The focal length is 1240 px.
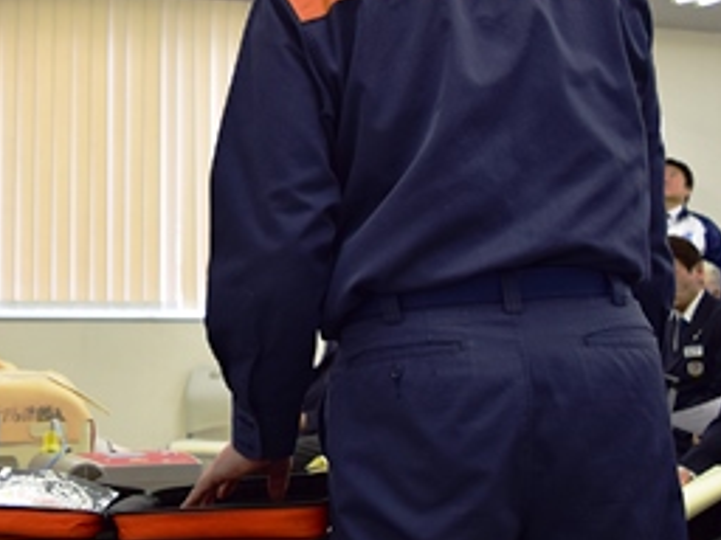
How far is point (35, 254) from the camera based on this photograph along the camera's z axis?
21.1 feet

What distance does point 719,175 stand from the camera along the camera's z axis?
8.16 metres

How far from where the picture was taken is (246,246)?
4.47ft

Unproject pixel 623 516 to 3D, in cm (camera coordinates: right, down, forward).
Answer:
(27, 26, 136)

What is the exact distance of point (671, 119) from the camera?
8.09m

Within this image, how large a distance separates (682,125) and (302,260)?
23.2ft

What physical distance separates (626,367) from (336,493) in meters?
0.34

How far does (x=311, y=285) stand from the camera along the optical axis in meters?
1.36

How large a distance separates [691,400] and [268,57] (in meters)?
3.00

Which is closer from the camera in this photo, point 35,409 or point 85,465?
point 85,465

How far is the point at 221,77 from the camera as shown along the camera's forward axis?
6941mm

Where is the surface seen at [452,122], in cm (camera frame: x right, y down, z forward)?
(10, -16, 136)

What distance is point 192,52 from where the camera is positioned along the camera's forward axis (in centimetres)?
686

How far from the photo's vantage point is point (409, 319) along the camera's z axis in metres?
1.34

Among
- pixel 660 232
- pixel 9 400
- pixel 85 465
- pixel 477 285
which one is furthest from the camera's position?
pixel 9 400

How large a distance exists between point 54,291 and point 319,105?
532cm

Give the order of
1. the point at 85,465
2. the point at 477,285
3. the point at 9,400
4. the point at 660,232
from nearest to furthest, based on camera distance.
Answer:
the point at 477,285
the point at 660,232
the point at 85,465
the point at 9,400

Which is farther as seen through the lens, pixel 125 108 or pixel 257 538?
pixel 125 108

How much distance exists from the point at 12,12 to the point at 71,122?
0.66m

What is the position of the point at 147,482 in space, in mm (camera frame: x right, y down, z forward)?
(-345, 346, 2002)

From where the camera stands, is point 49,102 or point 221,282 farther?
point 49,102

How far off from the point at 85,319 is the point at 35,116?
1.11 meters

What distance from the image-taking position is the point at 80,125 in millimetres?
6530
